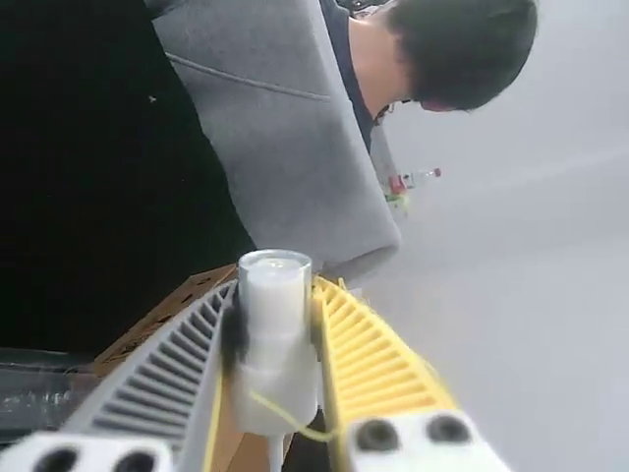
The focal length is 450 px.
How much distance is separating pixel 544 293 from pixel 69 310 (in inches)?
55.34

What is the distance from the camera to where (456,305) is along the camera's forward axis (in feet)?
4.786

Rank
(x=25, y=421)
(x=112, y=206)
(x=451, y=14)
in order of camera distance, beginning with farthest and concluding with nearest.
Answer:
(x=451, y=14)
(x=112, y=206)
(x=25, y=421)

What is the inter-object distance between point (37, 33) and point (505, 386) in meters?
1.231

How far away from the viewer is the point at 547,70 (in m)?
1.605

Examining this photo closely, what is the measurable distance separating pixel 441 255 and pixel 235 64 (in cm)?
136.4

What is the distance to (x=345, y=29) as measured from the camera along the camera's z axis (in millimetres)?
536

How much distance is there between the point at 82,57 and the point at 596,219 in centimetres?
166.7

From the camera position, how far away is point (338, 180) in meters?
0.497

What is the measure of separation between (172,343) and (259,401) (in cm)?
3.5

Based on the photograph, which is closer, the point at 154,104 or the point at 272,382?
the point at 272,382

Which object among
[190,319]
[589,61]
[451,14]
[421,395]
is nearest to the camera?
[421,395]

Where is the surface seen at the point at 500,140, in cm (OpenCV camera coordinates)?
(74.1, -33.6, 168.8)

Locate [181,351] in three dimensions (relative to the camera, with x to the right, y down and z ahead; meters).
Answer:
(-0.027, 0.027, 0.100)

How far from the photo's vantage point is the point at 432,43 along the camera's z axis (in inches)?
21.41

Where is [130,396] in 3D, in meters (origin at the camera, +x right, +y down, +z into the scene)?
(-0.033, 0.032, 0.085)

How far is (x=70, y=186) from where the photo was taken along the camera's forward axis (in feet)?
0.990

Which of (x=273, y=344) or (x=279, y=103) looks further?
(x=279, y=103)

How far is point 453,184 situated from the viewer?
5.761 feet

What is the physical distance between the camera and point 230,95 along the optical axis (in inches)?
18.52

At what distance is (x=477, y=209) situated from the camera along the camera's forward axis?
1.729 meters

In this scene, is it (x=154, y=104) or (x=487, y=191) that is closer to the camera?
(x=154, y=104)

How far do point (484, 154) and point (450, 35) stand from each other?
127.7 centimetres
